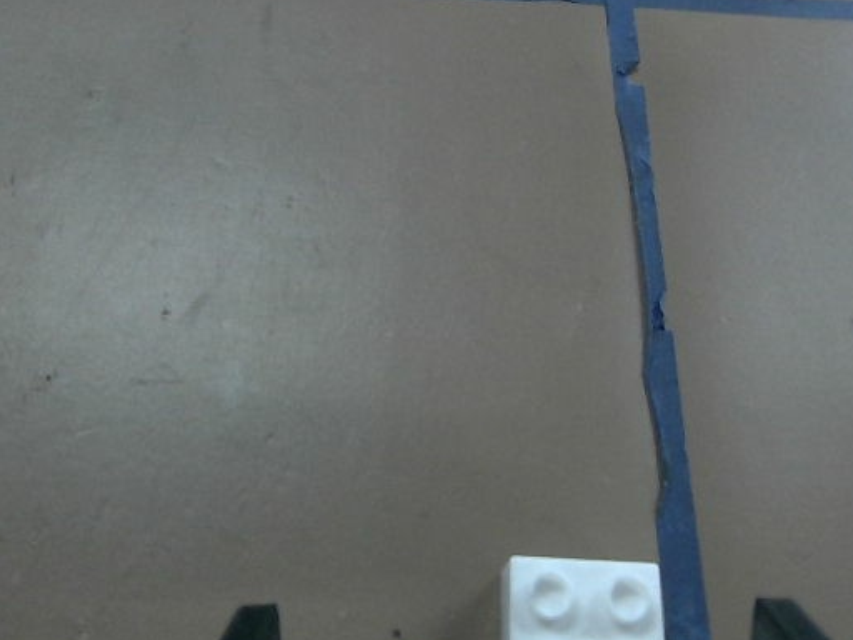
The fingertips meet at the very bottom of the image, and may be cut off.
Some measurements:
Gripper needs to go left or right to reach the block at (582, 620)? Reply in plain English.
right
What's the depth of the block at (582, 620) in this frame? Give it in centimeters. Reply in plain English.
The block at (582, 620) sits about 15.9 centimetres away.
